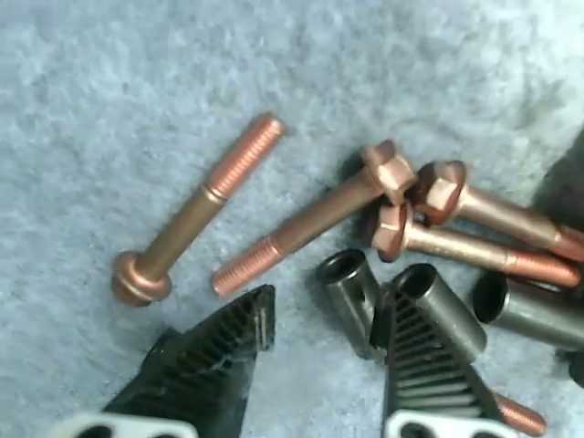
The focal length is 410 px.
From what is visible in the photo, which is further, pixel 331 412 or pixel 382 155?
pixel 331 412

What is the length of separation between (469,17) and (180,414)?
0.12 meters

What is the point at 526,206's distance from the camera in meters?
0.13

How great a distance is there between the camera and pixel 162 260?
131mm

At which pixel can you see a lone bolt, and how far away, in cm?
[196, 211], 12.5 cm

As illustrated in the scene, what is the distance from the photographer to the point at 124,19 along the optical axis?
0.367ft

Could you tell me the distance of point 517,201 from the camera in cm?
13.1

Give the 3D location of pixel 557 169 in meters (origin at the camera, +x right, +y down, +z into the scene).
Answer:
(0.078, -0.015, 0.127)

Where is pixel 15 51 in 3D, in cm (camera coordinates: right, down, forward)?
(-8.1, -4.7, 11.5)

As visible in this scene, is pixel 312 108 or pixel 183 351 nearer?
pixel 183 351

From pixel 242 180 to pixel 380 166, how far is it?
1.63 inches

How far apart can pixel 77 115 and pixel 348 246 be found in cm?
9.3

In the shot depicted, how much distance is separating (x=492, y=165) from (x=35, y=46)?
0.14m

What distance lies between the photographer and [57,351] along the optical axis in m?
0.16

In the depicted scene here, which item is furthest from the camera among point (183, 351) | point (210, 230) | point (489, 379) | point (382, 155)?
point (489, 379)

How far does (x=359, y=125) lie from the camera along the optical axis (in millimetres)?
123

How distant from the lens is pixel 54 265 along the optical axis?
0.14 meters

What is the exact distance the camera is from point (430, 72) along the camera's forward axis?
116mm
